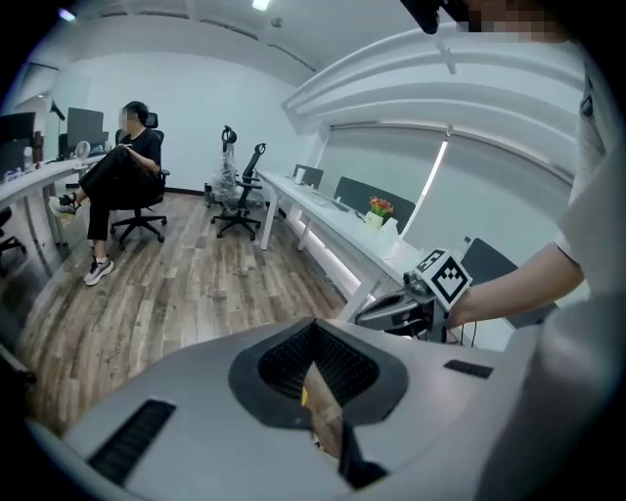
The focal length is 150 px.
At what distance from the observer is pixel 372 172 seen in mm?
1453

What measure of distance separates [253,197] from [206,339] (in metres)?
1.466

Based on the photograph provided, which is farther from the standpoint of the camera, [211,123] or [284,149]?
[284,149]

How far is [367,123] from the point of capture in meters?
1.447

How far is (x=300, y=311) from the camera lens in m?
1.084

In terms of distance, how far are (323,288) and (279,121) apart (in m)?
2.993

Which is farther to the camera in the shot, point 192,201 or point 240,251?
point 192,201

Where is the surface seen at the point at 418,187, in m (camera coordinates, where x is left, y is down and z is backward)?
(-0.889, -0.511, -1.059)

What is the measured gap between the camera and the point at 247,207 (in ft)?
5.053

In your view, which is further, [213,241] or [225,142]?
[213,241]

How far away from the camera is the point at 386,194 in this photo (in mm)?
988

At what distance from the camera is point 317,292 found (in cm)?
134.3

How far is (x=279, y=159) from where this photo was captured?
103.88 inches

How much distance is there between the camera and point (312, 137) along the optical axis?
211.0cm

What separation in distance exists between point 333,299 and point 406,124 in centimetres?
186.2

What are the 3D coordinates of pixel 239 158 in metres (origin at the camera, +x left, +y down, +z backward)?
(1.368, -1.641, -2.311)

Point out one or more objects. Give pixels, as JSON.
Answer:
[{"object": "seated person", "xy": [122, 176]}]

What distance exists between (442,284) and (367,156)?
178.8 cm
